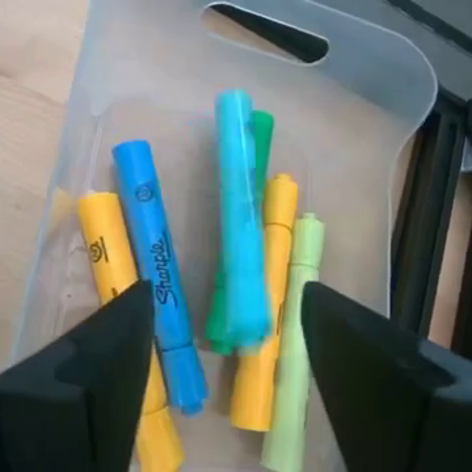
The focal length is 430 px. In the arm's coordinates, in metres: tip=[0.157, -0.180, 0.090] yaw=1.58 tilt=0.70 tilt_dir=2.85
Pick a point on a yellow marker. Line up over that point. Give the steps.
Yellow marker: pixel (101, 211)
Where the gripper would land: (173, 332)
Error right in the picture ≈ -0.033 m
Error up in the picture ≈ 0.048 m
Picture right, in the arm's axes = (cos(yaw), sin(yaw)) = (cos(1.58), sin(1.58)) = (-0.009, 1.000)
Picture up, in the arm's axes = (-sin(yaw), cos(yaw)) = (-1.000, -0.009)
Move = error right × picture right + error up × picture up = -0.033 × (-0.009, 1.000) + 0.048 × (-1.000, -0.009) = (-0.048, -0.033) m
New position = tip + move = (0.157, -0.180) + (-0.048, -0.033) = (0.109, -0.213) m
Distance to move = √((-0.048)² + (-0.033)²) = 0.058 m
Already lined up (within 0.02 m)? 0.058 ≥ 0.02, so no
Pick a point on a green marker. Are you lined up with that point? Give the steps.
Green marker: pixel (285, 437)
Where the gripper would land: (173, 332)
Error right in the picture ≈ 0.053 m
Error up in the picture ≈ -0.042 m
Picture right, in the arm's axes = (cos(yaw), sin(yaw)) = (cos(1.58), sin(1.58)) = (-0.009, 1.000)
Picture up, in the arm's axes = (-sin(yaw), cos(yaw)) = (-1.000, -0.009)
Move = error right × picture right + error up × picture up = 0.053 × (-0.009, 1.000) + (-0.042) × (-1.000, -0.009) = (0.042, 0.053) m
New position = tip + move = (0.157, -0.180) + (0.042, 0.053) = (0.199, -0.127) m
Distance to move = √(0.042² + 0.053²) = 0.068 m
Lined up (within 0.02 m)? 0.068 ≥ 0.02, so no
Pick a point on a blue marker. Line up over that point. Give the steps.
Blue marker: pixel (144, 210)
Where the gripper would land: (173, 332)
Error right in the picture ≈ -0.015 m
Error up in the picture ≈ 0.051 m
Picture right, in the arm's axes = (cos(yaw), sin(yaw)) = (cos(1.58), sin(1.58)) = (-0.009, 1.000)
Picture up, in the arm's axes = (-sin(yaw), cos(yaw)) = (-1.000, -0.009)
Move = error right × picture right + error up × picture up = -0.015 × (-0.009, 1.000) + 0.051 × (-1.000, -0.009) = (-0.051, -0.015) m
New position = tip + move = (0.157, -0.180) + (-0.051, -0.015) = (0.106, -0.195) m
Distance to move = √((-0.051)² + (-0.015)²) = 0.053 m
Already lined up (within 0.02 m)? 0.053 ≥ 0.02, so no
